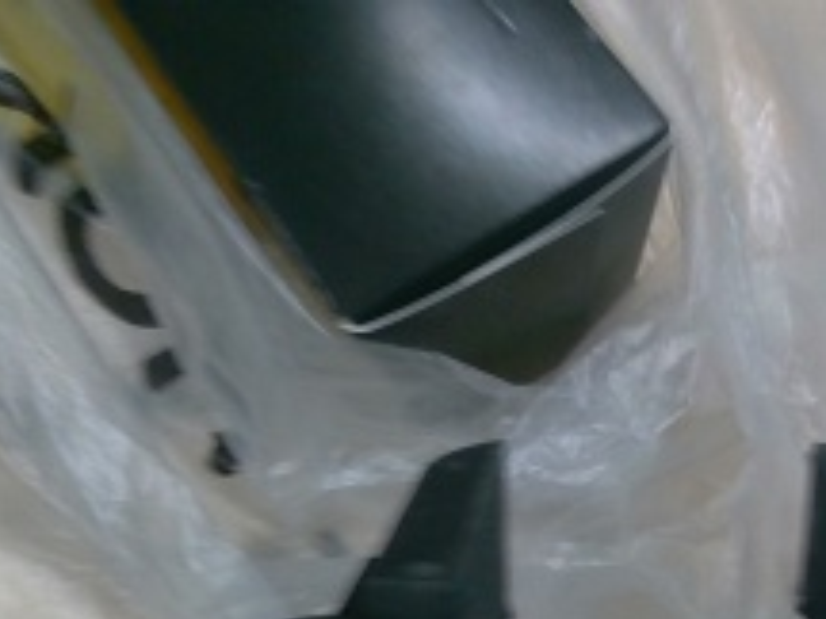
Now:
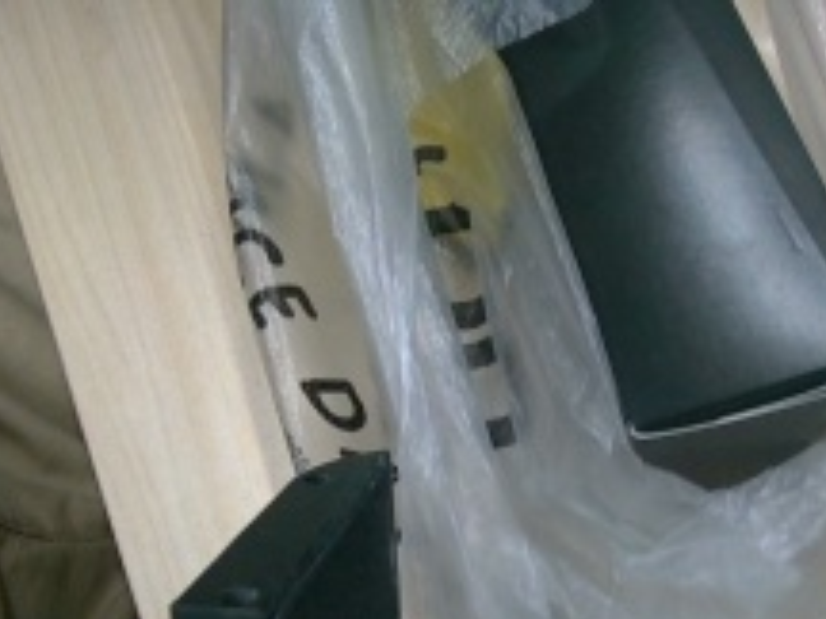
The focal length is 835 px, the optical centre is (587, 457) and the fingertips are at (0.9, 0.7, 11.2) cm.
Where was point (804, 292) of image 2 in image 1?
[529, 84]
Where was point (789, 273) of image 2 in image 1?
[504, 64]
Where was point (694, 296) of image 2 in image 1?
[383, 120]
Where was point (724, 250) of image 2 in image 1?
[409, 51]
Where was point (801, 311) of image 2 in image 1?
[530, 110]
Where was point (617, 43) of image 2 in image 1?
out of view
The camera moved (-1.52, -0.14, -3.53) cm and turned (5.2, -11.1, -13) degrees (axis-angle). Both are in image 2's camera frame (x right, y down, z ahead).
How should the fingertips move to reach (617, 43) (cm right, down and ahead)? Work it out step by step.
Match in image 1: out of view, so can't triangulate
Depth: about 16.8 cm
Right of the camera = (x - centre x) * depth / focal length = (617 - 587) * 16.8 / 835 = 0.6 cm
Down from the camera = (y - centre y) * depth / focal length = (43 - 457) * 16.8 / 835 = -8.3 cm
From the fingertips = (right, down, depth) - fingertips = (0.6, -8.3, 16.8) - (0.9, 0.7, 11.2) = (-0.3, -9.0, 5.6) cm
Between the fingers? no
